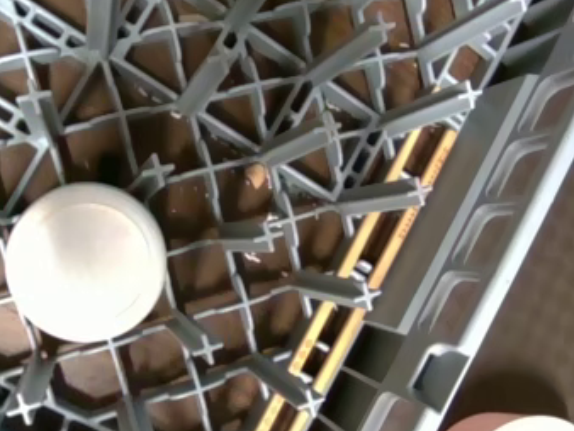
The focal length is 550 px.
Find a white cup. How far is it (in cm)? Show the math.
Position in the image: (85, 262)
Edges: (5, 271), (165, 254)
Size in the image = sqrt((165 - 5)^2 + (271 - 254)^2) = 161 px
Physical size: about 5.7 cm
Depth = focal length * physical size / size in the image = 550 * 5.7 / 161 = 19.5 cm
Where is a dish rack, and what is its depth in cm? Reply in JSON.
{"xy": [479, 172], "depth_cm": 30.3}
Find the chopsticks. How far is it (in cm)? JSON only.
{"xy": [393, 246], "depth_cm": 32.6}
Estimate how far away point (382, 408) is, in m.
0.28
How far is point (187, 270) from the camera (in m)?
0.32
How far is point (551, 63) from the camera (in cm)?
29.8
